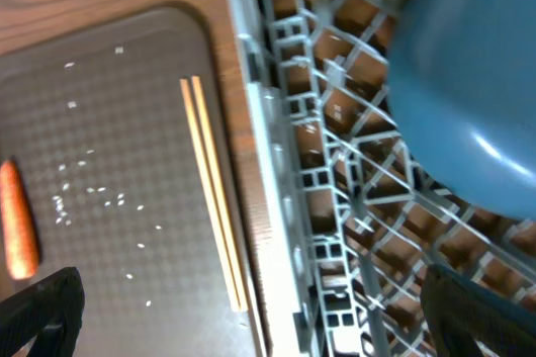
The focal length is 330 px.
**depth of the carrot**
369mm

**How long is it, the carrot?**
137mm

